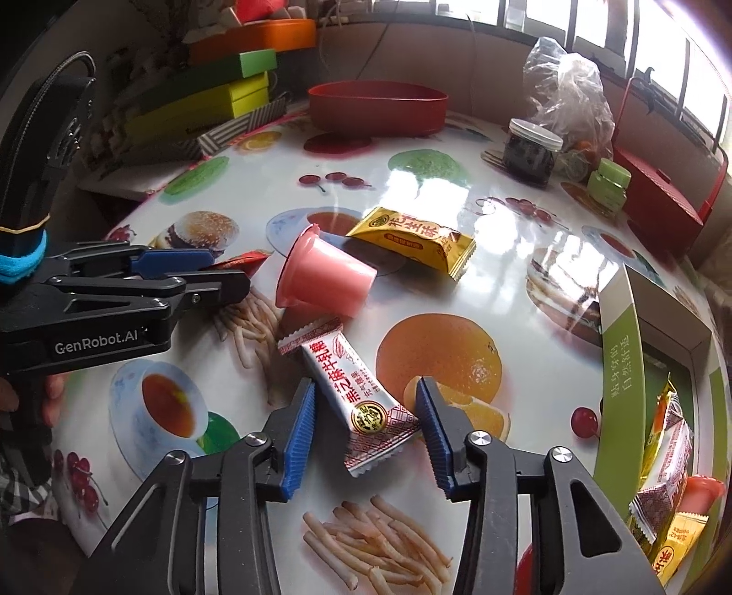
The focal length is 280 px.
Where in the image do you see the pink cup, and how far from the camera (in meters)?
[320,277], 0.130 meters

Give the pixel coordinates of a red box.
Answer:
(659, 201)

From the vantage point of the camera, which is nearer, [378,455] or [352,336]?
[378,455]

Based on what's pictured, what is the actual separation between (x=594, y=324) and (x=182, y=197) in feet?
1.28

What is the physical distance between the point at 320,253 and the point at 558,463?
12.8 centimetres

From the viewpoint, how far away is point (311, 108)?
1.086 ft

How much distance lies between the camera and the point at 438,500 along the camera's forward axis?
0.10m

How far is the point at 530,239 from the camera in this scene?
195mm

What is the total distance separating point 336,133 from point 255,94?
0.716 feet

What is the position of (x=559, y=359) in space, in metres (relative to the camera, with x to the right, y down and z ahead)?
(0.113, 0.028, 0.134)

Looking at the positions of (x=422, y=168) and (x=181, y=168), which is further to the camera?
(x=181, y=168)

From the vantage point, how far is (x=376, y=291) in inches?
6.40

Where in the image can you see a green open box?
(622,366)

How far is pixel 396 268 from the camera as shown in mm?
173

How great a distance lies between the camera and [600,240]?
205mm

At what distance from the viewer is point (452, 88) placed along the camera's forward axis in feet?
1.37

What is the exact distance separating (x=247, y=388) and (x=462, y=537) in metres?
0.12

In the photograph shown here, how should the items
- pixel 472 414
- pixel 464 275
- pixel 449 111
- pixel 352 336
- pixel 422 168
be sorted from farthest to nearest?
pixel 449 111 → pixel 422 168 → pixel 464 275 → pixel 352 336 → pixel 472 414

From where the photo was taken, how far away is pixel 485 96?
1.305 ft

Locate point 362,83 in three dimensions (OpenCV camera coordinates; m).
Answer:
(-0.005, -0.417, 0.390)
